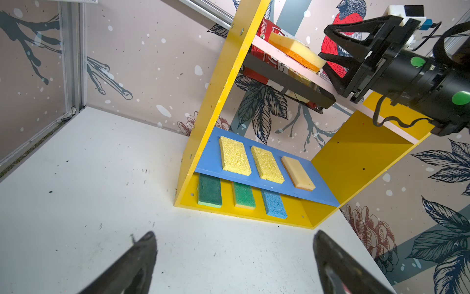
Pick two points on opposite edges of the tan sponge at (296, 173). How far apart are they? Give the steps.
Physical size ≈ 12.3 cm
Opposite edges: (285, 156), (307, 190)
Size in the image = √((307 − 285)² + (190 − 156)²) = 40 px
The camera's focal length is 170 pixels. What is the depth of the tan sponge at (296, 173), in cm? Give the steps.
Distance = focal length × physical size / size in the image = 170 × 12.3 / 40 = 52.3 cm
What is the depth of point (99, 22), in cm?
48.0
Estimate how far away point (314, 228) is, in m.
0.615
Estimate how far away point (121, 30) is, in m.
0.498
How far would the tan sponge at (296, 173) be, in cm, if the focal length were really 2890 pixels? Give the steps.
Distance = focal length × physical size / size in the image = 2890 × 12.3 / 40 = 888.7 cm
